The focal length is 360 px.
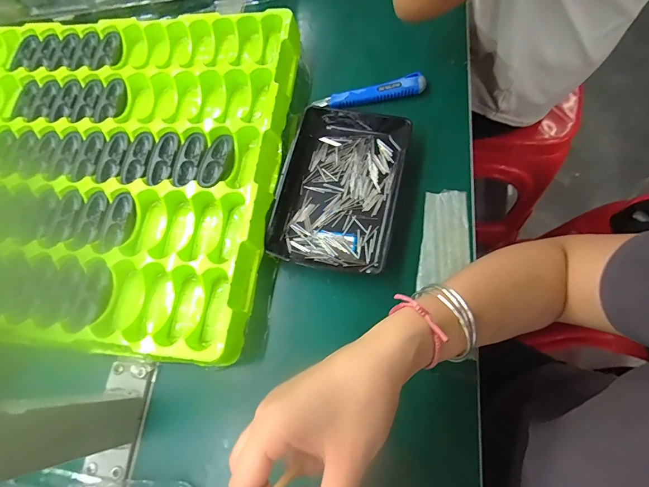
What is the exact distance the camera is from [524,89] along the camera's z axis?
0.521 m

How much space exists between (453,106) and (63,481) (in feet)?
1.774

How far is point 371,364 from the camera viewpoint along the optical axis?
20.4cm

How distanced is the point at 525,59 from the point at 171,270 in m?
0.515

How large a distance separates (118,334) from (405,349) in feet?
0.822

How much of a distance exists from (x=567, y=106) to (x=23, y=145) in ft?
2.908

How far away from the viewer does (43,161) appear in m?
0.407

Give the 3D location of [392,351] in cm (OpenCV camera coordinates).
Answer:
(4.0, 6.4, 21.1)

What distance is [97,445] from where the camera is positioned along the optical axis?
0.300m

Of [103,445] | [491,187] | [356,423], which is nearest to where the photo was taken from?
[356,423]

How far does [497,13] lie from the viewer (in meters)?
0.437

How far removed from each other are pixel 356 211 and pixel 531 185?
22.88 inches

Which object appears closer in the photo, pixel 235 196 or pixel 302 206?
pixel 235 196

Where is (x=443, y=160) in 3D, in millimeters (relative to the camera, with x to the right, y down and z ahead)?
(131, -91, 392)

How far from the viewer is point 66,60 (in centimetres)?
45.9

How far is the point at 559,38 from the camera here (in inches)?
17.62

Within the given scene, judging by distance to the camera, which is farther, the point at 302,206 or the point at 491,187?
the point at 491,187

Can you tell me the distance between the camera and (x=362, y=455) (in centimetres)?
18.6

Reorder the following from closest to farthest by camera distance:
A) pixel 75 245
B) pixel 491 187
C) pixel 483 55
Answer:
pixel 75 245, pixel 483 55, pixel 491 187

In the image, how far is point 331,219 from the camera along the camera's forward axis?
0.382 m

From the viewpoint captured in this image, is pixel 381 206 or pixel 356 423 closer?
pixel 356 423

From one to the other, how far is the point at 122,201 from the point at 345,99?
0.888 ft

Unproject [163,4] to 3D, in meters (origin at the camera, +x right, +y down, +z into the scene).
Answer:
(-0.226, -0.337, 0.502)
